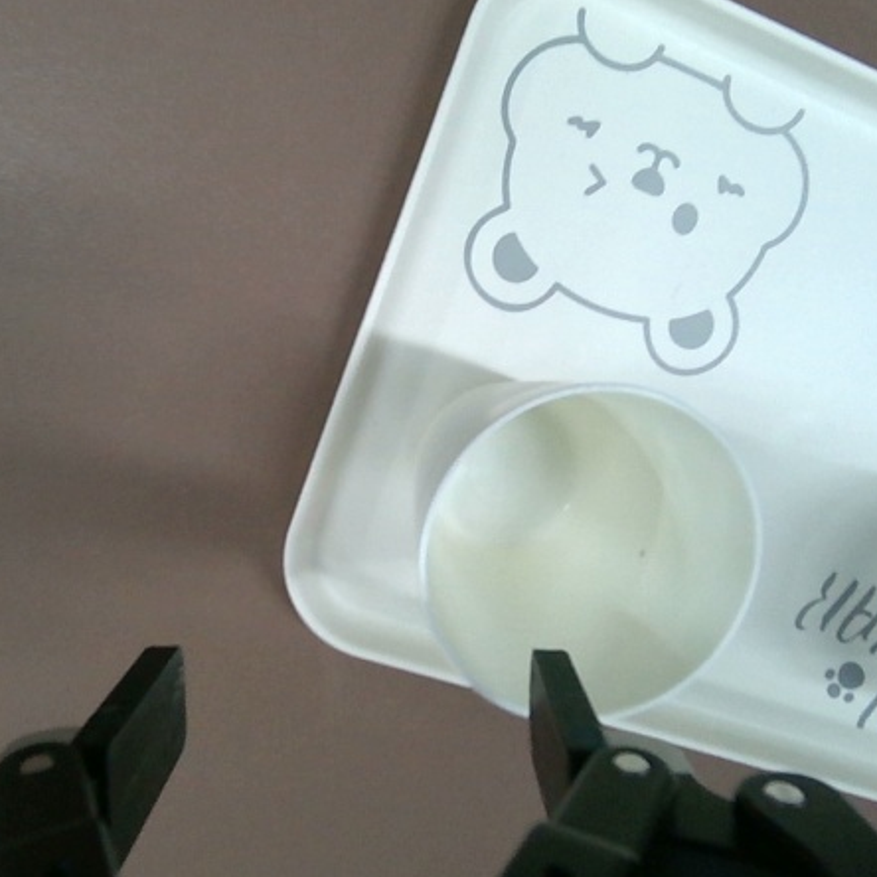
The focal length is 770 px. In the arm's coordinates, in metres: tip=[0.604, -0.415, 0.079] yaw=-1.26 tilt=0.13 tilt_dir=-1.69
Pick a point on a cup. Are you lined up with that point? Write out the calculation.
Cup: pixel (587, 514)
Spot straight below the gripper: (340, 580)
Error right in the picture: about 0.080 m
Error up in the picture: about 0.017 m
Picture right, in the arm's axes = (cos(yaw), sin(yaw)) = (cos(-1.26), sin(-1.26)) = (0.306, -0.952)
Picture up, in the arm's axes = (-sin(yaw), cos(yaw)) = (0.952, 0.306)
Move = error right * picture right + error up * picture up = 0.080 * (0.306, -0.952) + 0.017 * (0.952, 0.306) = (0.041, -0.071) m
Target = tip + move = (0.604, -0.415) + (0.041, -0.071) = (0.645, -0.486) m
Length of the move = sqrt(0.041^2 + (-0.071)^2) = 0.082 m
Lined up (within 0.02 m)? 0.082 >= 0.02, so no
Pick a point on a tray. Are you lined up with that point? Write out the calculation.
Tray: pixel (806, 269)
Spot straight below the gripper: (340, 580)
Error right in the picture: about 0.152 m
Error up in the picture: about 0.094 m
Picture right, in the arm's axes = (cos(yaw), sin(yaw)) = (cos(-1.26), sin(-1.26)) = (0.306, -0.952)
Picture up, in the arm's axes = (-sin(yaw), cos(yaw)) = (0.952, 0.306)
Move = error right * picture right + error up * picture up = 0.152 * (0.306, -0.952) + 0.094 * (0.952, 0.306) = (0.136, -0.116) m
Target = tip + move = (0.604, -0.415) + (0.136, -0.116) = (0.740, -0.531) m
Length of the move = sqrt(0.136^2 + (-0.116)^2) = 0.179 m
Lined up (within 0.02 m)? 0.179 >= 0.02, so no
